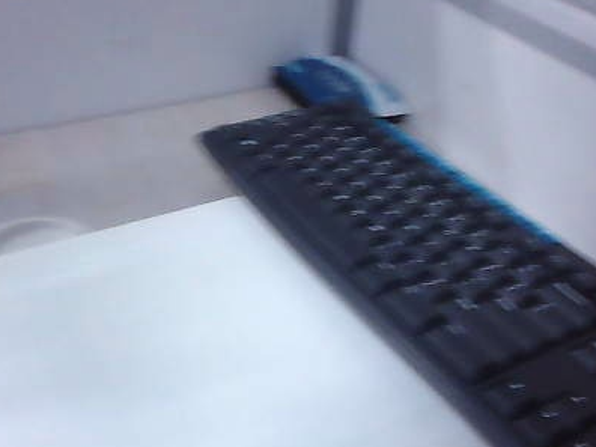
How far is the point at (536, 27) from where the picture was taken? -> 0.532 m
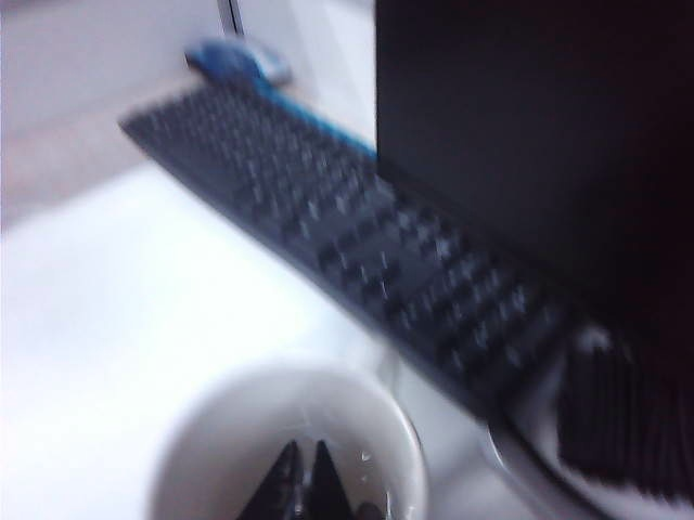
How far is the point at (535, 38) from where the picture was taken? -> 0.176 m
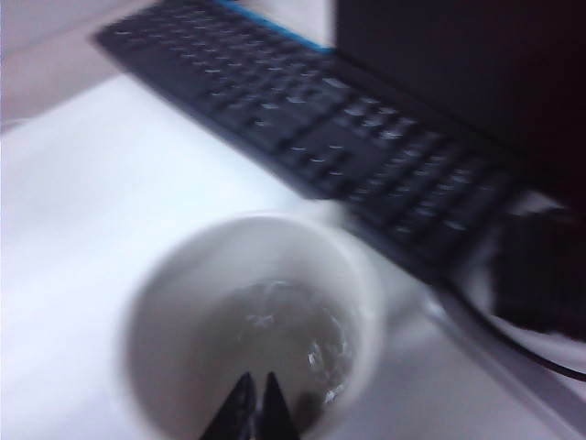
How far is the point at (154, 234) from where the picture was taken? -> 0.305 m
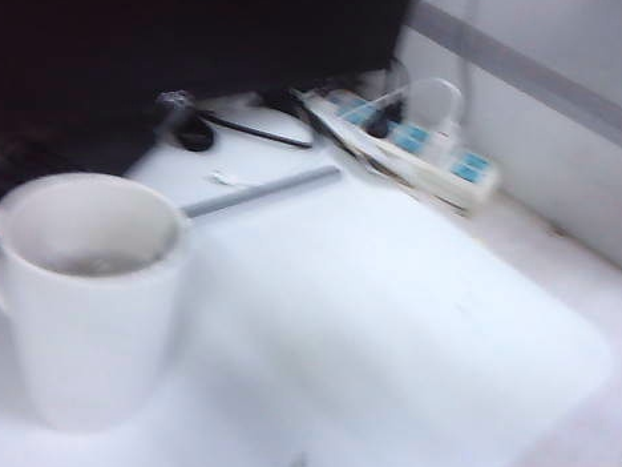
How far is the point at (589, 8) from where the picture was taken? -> 0.671 m
